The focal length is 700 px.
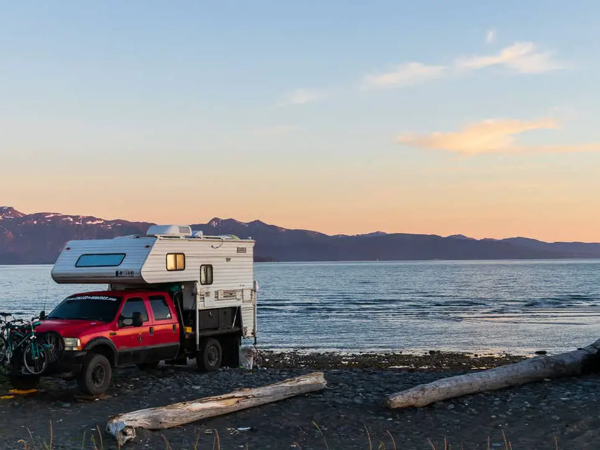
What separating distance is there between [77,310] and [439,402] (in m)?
7.70

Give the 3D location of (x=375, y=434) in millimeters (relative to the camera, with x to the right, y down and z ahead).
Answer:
(1155, 3208, 10812)

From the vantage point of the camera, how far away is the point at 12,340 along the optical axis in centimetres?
1342

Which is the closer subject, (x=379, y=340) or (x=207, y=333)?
(x=207, y=333)

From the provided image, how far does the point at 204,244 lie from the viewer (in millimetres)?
17579

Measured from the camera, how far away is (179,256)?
16.7m

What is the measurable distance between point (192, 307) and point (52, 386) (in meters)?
3.82

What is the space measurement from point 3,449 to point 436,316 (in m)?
41.6

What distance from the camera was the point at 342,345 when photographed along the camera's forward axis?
3204 cm

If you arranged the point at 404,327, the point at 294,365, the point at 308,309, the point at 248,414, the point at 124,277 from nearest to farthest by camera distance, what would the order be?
the point at 248,414 < the point at 124,277 < the point at 294,365 < the point at 404,327 < the point at 308,309

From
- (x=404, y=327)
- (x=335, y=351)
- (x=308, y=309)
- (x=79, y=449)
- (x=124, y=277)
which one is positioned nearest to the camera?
(x=79, y=449)

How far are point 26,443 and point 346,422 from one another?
192 inches

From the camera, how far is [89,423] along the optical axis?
11.4m

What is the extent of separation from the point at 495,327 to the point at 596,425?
1200 inches

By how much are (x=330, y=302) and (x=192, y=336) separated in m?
48.0

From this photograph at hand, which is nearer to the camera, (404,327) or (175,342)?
(175,342)

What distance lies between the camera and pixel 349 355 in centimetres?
2807

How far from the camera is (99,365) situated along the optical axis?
1380cm

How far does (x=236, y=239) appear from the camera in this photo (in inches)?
755

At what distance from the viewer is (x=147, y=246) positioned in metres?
15.8

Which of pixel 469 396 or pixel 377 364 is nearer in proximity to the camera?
pixel 469 396

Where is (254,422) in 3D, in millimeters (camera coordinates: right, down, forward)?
(-747, 3207, 11448)

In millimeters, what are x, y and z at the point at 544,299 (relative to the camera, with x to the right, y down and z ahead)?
(22815, 6970, 65831)
